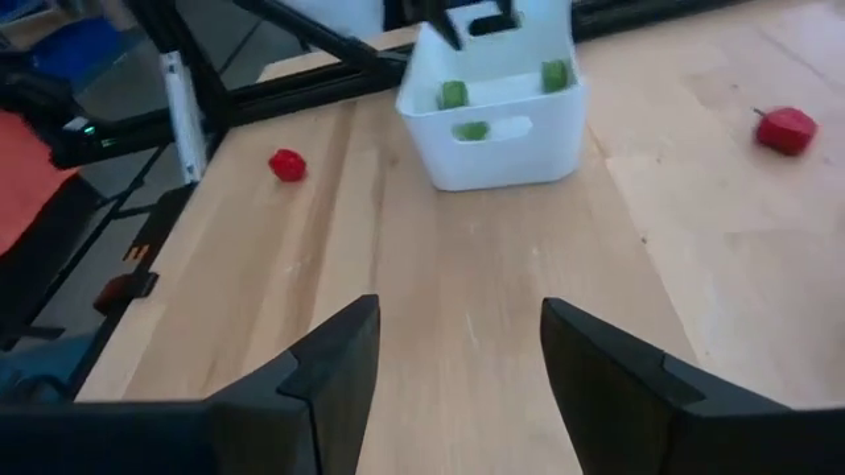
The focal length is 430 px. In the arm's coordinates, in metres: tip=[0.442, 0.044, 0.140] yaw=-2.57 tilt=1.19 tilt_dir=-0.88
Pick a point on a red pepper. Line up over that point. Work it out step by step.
Red pepper: at (787, 127)
Where the gripper would land: below the picture
Offset right in the picture ≈ 0.215 m
Offset up in the picture ≈ 0.202 m
Picture right, in the arm's axes = (cos(yaw), sin(yaw)) = (cos(-2.57), sin(-2.57)) = (-0.841, -0.541)
Picture up, in the arm's axes = (-sin(yaw), cos(yaw)) = (0.541, -0.841)
Move = offset right × picture right + offset up × picture up = 0.215 × (-0.841, -0.541) + 0.202 × (0.541, -0.841) = (-0.072, -0.286) m
New position = tip + move = (0.442, 0.044) + (-0.072, -0.286) = (0.370, -0.242) m
Distance to move = √((-0.072)² + (-0.286)²) = 0.295 m
Lined up to begin with (within 0.02 m)? 0.295 ≥ 0.02, so no
